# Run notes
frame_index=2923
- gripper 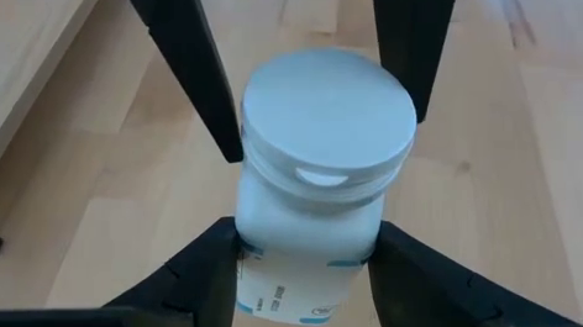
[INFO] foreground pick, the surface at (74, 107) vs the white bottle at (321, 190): white bottle at (321, 190)
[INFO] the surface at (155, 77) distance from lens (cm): 30.0
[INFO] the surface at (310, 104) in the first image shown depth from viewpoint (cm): 8.9
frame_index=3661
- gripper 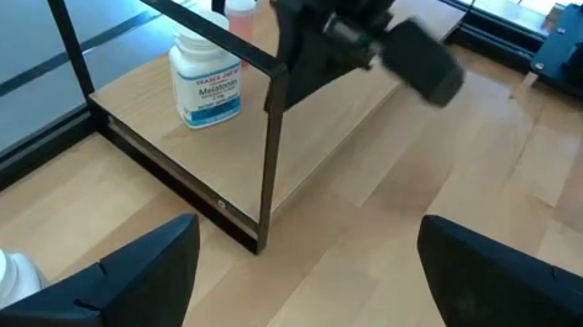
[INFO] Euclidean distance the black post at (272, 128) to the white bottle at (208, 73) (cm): 11.7
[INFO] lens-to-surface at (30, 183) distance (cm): 32.9
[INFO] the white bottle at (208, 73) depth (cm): 29.8
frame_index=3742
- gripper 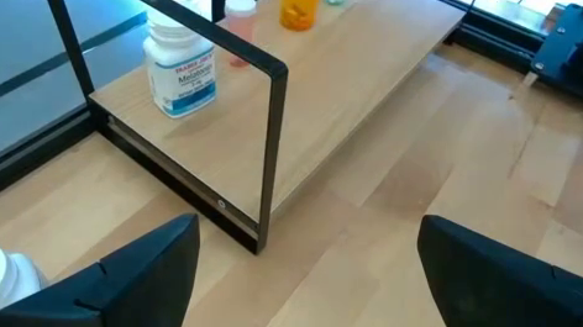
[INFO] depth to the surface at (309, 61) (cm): 40.9
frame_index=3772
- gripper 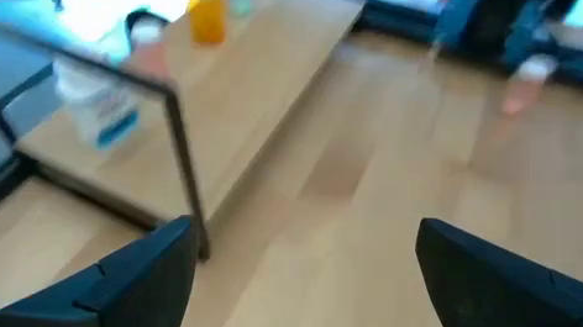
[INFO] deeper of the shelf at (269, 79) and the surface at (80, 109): shelf at (269, 79)
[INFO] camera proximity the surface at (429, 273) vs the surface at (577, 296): surface at (577, 296)
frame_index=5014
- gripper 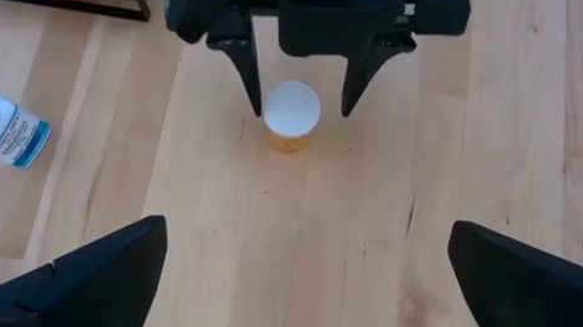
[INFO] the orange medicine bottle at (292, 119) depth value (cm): 31.1
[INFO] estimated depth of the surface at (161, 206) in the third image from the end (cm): 33.2
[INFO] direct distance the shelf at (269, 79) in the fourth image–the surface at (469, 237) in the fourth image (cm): 35.4
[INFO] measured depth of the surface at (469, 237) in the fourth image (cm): 9.1
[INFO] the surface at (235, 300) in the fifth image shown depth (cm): 34.1
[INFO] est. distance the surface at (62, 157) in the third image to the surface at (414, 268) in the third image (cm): 32.0
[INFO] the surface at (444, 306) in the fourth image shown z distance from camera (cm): 9.3
